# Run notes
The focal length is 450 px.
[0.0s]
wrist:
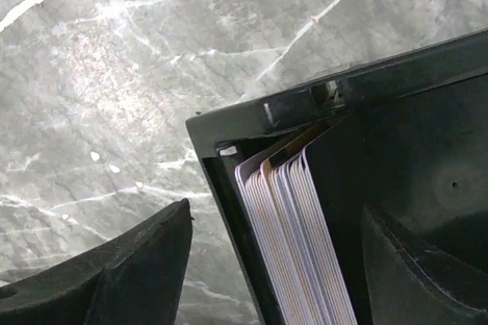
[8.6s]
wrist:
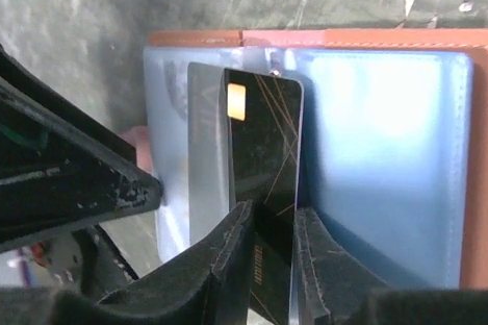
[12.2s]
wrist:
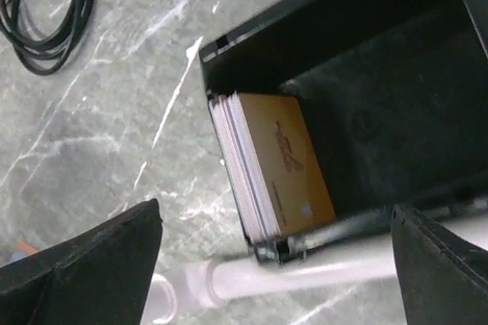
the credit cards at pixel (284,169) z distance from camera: 26.9 cm
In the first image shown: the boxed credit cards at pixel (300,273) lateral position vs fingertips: 0.9 cm to the right
